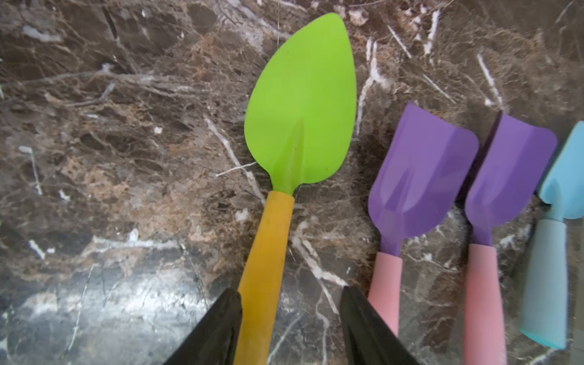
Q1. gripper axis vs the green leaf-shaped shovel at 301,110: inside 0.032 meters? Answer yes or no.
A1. No

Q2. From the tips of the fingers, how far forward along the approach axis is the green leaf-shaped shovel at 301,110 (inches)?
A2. Around 3.1 inches

